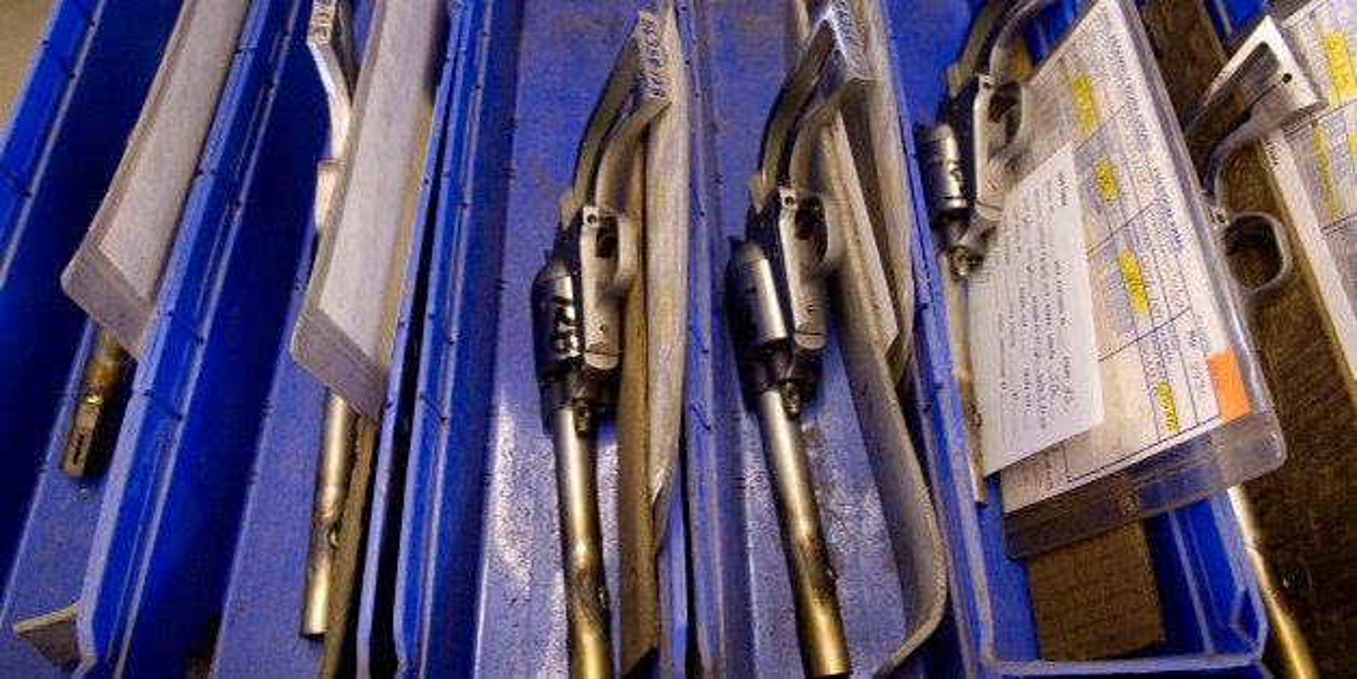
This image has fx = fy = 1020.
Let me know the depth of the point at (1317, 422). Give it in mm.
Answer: The camera sees the point at (1317, 422) at a depth of 417 millimeters.
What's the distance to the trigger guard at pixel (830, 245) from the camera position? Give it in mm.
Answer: The image puts the trigger guard at pixel (830, 245) at a depth of 464 millimeters.
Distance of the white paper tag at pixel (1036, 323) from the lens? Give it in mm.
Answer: The white paper tag at pixel (1036, 323) sits 445 millimeters from the camera.
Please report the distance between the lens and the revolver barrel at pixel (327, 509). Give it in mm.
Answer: In this image, the depth of the revolver barrel at pixel (327, 509) is roughly 451 millimeters.
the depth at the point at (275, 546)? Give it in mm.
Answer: The point at (275, 546) sits 470 millimeters from the camera.
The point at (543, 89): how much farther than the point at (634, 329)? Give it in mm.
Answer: In this image, the point at (543, 89) is behind the point at (634, 329) by roughly 161 millimeters.
